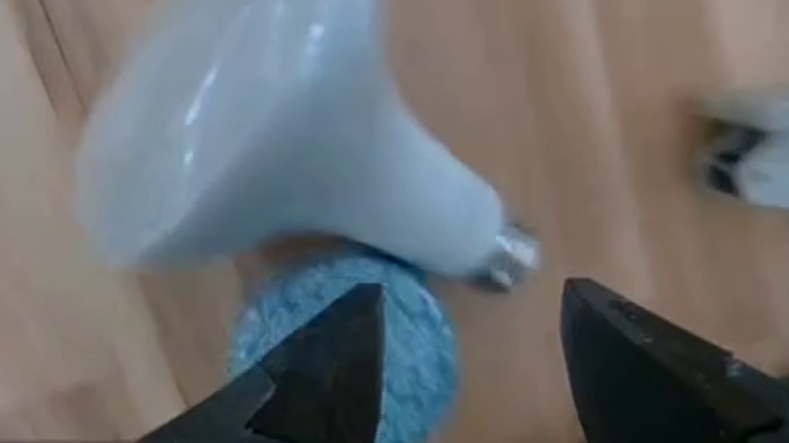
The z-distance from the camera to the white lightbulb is 12.0 centimeters.
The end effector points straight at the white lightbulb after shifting 4.4 centimeters left and 3.1 centimeters up.
